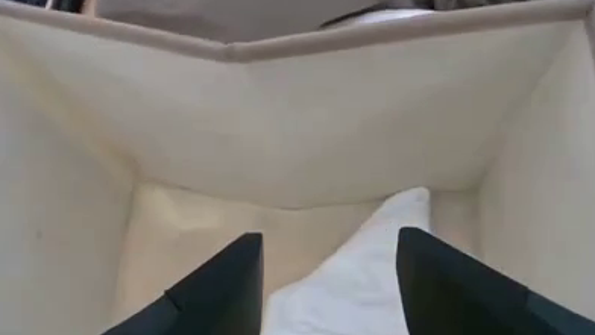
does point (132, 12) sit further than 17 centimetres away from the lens yes
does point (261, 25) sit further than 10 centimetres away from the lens yes
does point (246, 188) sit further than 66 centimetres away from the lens no
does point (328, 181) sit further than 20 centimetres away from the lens yes
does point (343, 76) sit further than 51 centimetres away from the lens no
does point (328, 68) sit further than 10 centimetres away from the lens yes
